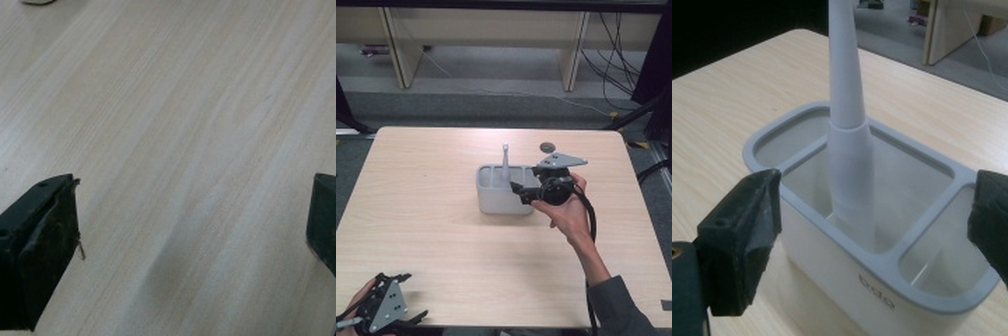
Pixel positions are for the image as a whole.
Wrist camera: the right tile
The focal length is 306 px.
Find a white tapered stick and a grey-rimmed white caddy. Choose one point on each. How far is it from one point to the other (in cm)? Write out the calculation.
White tapered stick: at (849, 140), depth: about 13.1 cm
Grey-rimmed white caddy: at (881, 294), depth: about 13.2 cm
Difference in the image plane: about 6.8 cm
Depth difference = 13.2 - 13.1 = 0.1 cm
Distance = sqrt(difference in the image plane^2 + depth difference^2) = sqrt(6.8^2 + 0.1^2) = 6.8 cm
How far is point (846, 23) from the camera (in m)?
0.106
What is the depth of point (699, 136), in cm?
36.2
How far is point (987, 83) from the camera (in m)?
1.714
